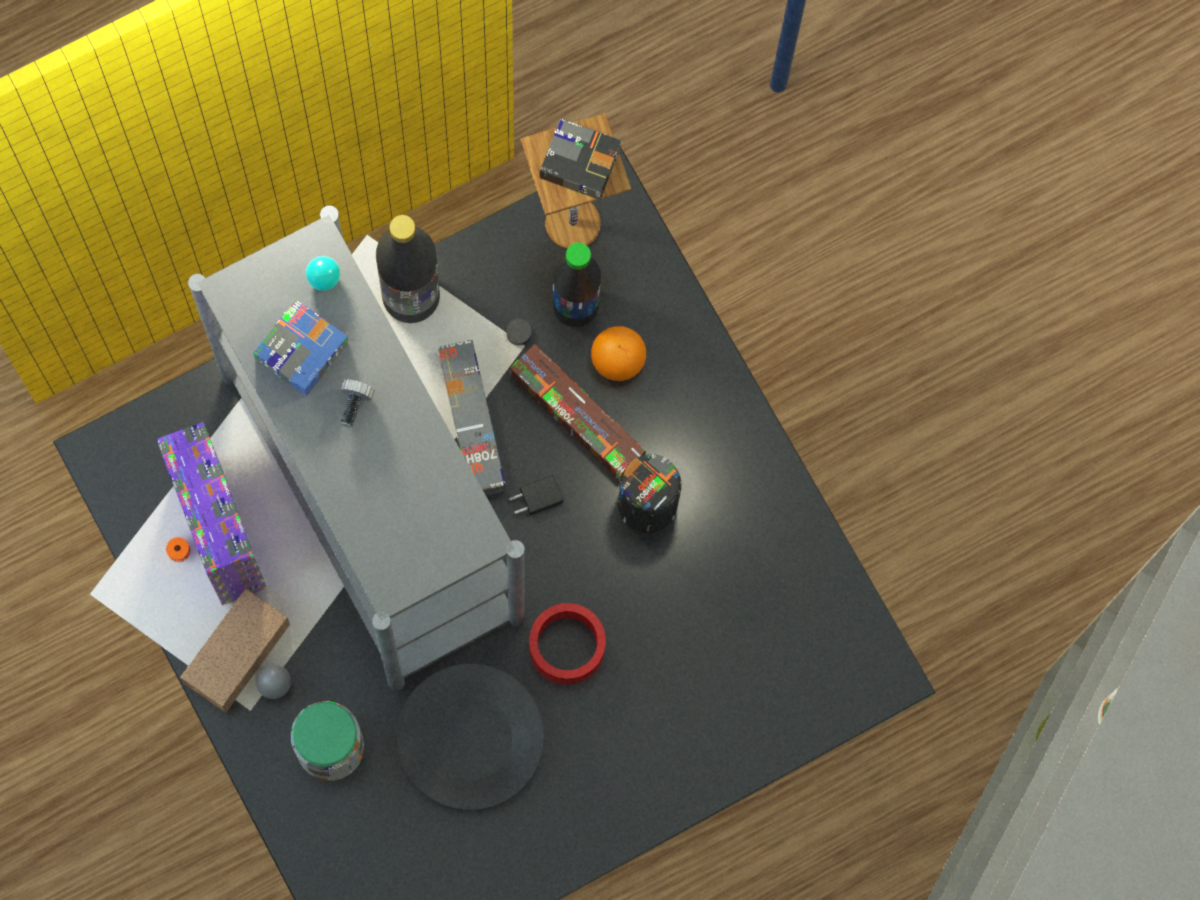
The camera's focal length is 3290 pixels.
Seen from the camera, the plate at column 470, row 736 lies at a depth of 416 cm.
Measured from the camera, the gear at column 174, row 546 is 419 cm away.
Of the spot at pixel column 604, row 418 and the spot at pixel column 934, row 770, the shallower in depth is the spot at pixel column 604, row 418.
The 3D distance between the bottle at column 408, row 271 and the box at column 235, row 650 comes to 52 cm.
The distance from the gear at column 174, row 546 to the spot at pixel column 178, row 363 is 106 cm.
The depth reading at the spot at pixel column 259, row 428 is 423 cm.
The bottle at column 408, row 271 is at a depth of 408 cm.
